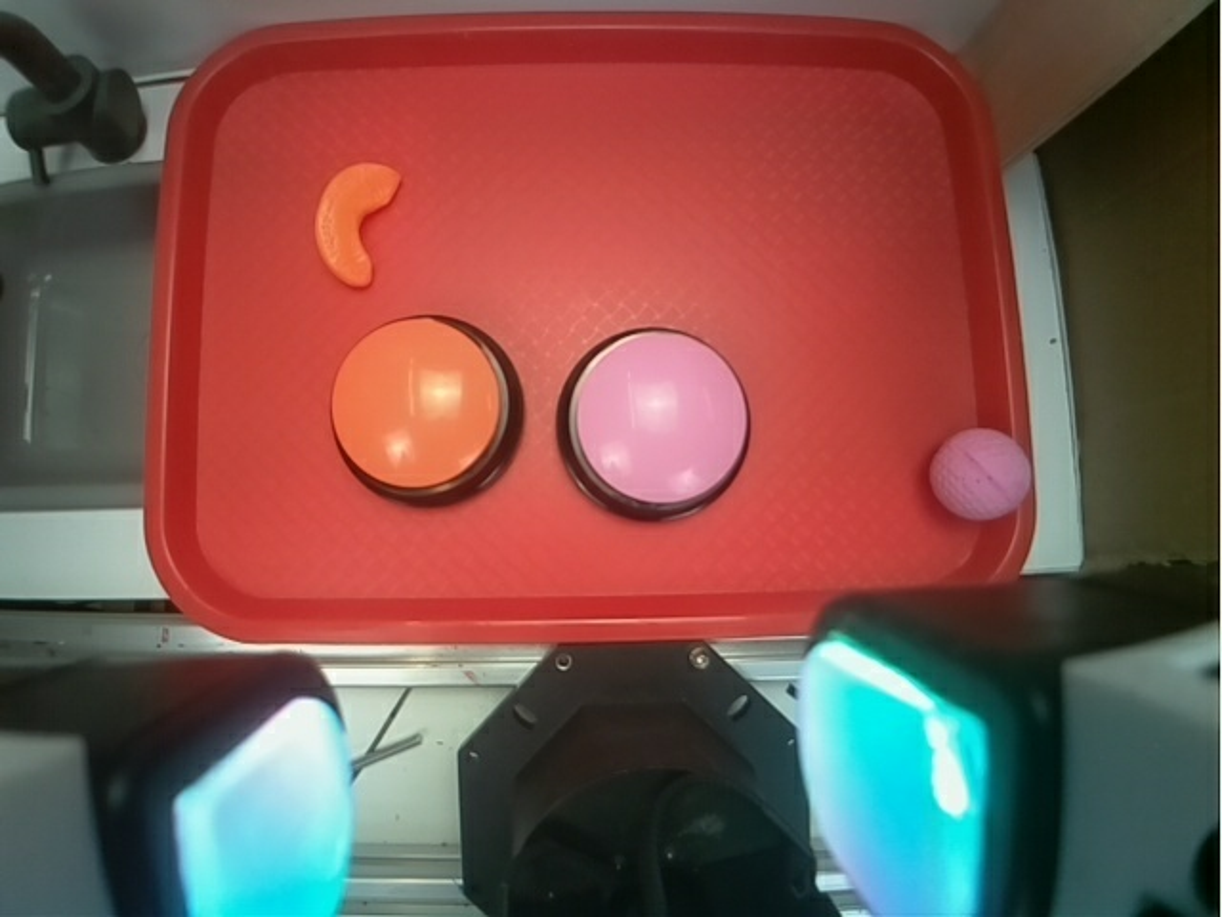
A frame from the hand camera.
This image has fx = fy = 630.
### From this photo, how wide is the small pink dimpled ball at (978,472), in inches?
Maybe 1.7 in.

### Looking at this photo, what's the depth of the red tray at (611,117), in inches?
Looks like 12.4 in.

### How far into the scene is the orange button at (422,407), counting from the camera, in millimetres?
Approximately 266 mm.

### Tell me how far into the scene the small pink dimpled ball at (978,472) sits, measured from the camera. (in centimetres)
It's 26.4 cm away.

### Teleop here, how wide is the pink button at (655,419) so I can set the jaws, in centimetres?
Around 8.2 cm, I'd say.

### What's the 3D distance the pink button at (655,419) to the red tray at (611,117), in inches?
That's roughly 6.5 in.

